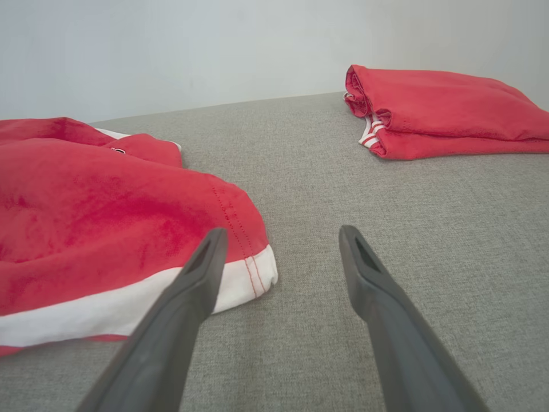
The actual distance between the spot at pixel column 363, row 167 and the spot at pixel column 529, row 26 is close to 60.1 centimetres.
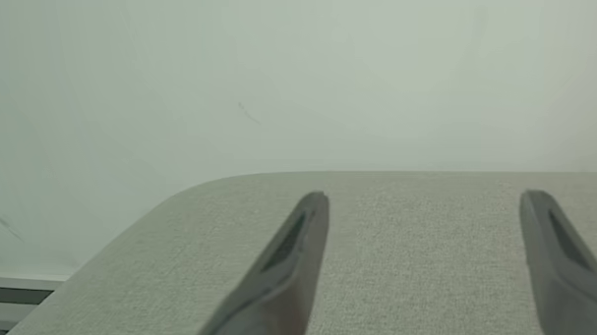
The actual distance between the spot at pixel column 398, row 333 and the spot at pixel column 11, row 9 is close to 73.3 centimetres.
